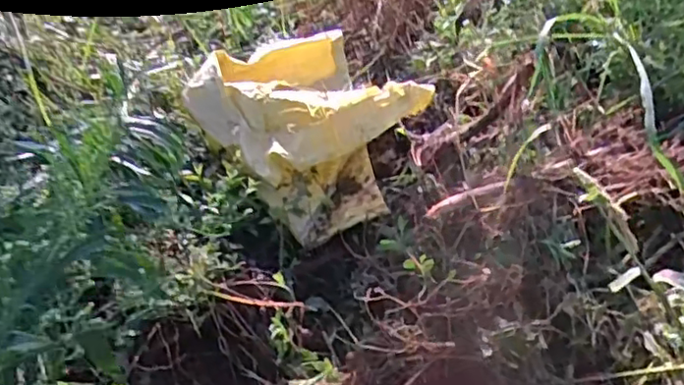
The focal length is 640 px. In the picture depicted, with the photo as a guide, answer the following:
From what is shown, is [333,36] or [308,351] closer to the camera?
[308,351]

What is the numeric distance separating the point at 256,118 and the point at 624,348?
44.6 centimetres

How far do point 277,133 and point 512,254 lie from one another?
28.7 cm

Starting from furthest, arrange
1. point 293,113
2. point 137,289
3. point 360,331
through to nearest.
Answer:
point 293,113
point 360,331
point 137,289

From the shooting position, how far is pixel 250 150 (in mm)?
715

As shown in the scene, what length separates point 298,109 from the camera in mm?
704

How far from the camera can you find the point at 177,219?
636 mm

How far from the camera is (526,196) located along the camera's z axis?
2.042 feet

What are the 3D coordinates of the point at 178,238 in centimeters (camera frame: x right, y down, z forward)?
(-15.9, 4.4, 62.1)

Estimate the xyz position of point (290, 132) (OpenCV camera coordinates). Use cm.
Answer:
(-5.7, -6.7, 70.6)

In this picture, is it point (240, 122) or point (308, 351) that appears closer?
point (308, 351)

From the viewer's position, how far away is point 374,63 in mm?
862

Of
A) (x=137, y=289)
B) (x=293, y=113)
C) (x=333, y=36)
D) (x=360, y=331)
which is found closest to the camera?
(x=137, y=289)

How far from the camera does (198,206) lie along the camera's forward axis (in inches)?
26.06

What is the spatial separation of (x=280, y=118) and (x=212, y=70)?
0.320 ft

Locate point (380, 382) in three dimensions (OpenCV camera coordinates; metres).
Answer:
(0.037, 0.182, 0.612)

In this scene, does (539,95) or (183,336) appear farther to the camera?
(539,95)

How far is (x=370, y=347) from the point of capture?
62.4 centimetres

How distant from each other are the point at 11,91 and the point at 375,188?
0.42 meters

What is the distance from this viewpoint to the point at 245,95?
0.73 m

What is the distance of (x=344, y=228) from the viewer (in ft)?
2.24

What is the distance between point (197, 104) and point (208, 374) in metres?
0.30
